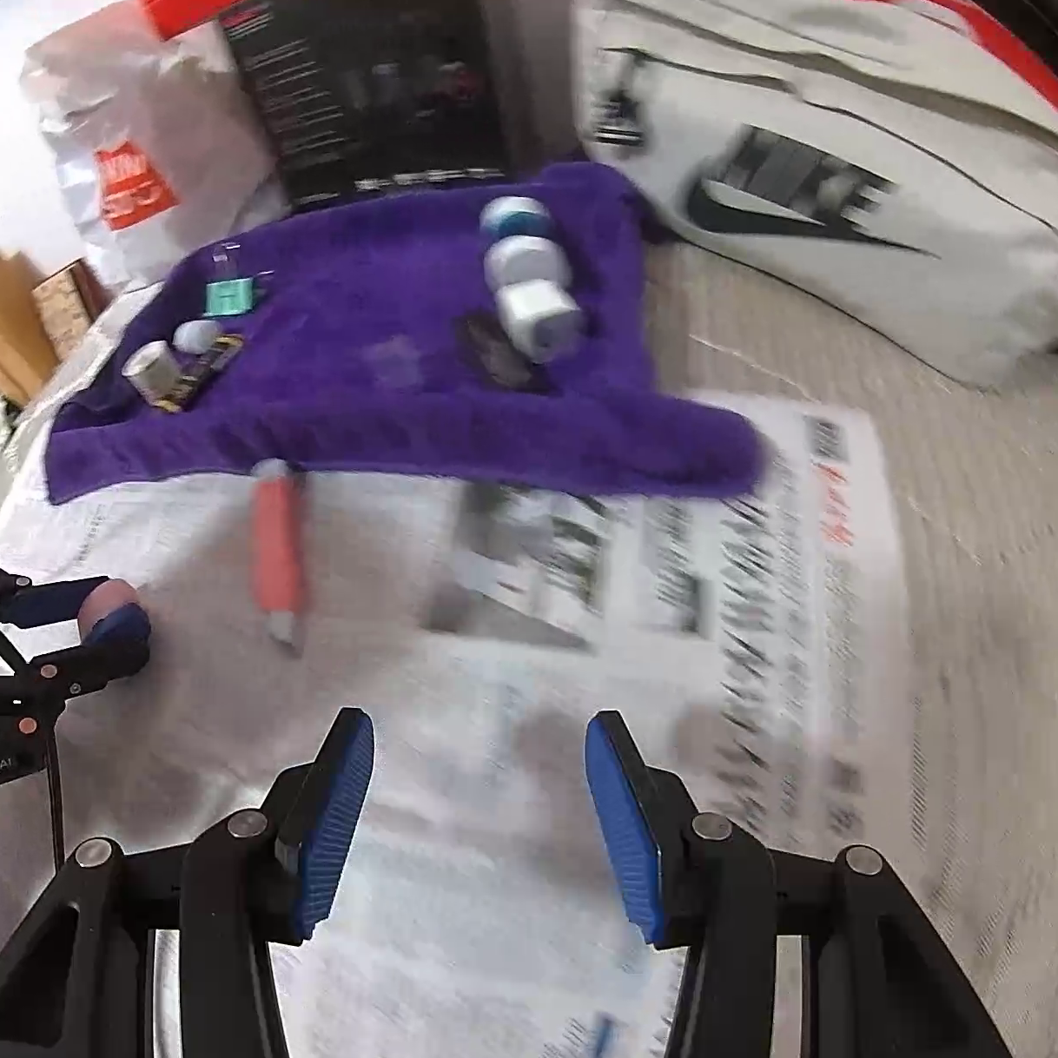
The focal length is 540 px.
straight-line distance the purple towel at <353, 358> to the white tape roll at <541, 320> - 10.3 centimetres.
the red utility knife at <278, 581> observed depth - 19.2 centimetres.
